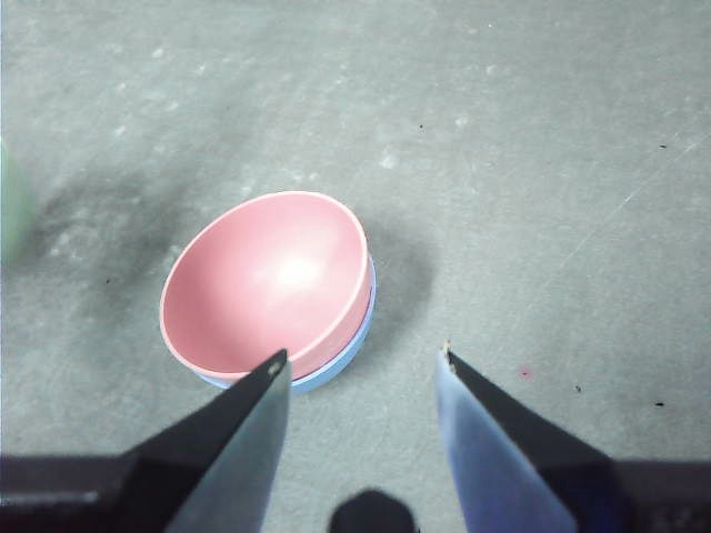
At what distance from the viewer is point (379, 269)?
43.4 cm

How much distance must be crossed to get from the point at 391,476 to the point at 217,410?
0.926 ft

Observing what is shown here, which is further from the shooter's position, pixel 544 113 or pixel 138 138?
pixel 138 138

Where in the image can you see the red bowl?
(267, 283)

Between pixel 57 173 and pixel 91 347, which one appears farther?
pixel 57 173

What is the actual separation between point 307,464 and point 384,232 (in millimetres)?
206

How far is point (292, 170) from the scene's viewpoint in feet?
1.667

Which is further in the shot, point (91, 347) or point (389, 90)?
point (389, 90)

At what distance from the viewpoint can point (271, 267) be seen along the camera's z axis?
416 mm

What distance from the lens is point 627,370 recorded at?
1.178ft

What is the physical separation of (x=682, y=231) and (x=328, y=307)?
0.971ft

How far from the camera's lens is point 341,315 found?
30.1 cm

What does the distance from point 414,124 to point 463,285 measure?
0.197 meters

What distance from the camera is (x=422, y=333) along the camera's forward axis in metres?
0.397

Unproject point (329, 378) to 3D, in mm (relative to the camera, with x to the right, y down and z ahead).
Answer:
(-23, 75, 331)

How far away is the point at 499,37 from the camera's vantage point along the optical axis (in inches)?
22.69

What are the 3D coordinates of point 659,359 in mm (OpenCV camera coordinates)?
(211, 68, 360)

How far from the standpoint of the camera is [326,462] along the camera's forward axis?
356mm

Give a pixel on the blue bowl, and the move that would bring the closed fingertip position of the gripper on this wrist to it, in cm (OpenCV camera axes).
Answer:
(344, 355), offset (-1.3, 3.3, 19.0)
